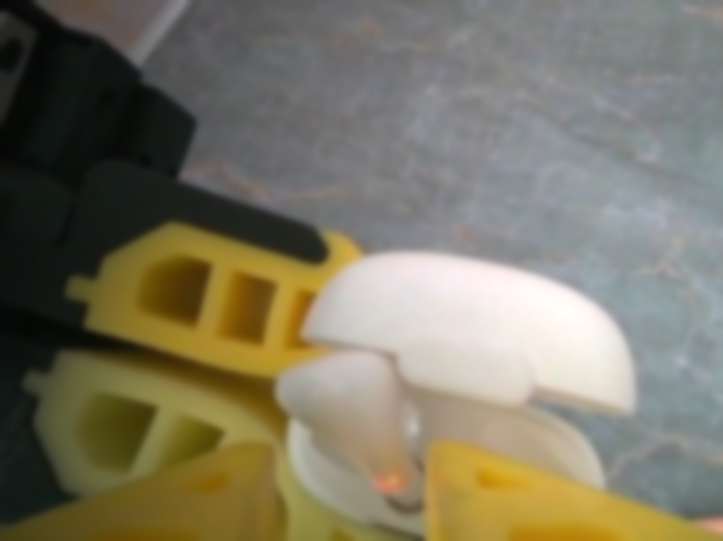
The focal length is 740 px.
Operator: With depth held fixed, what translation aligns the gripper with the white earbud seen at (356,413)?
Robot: right: 0.001 meters, up: 0.008 meters
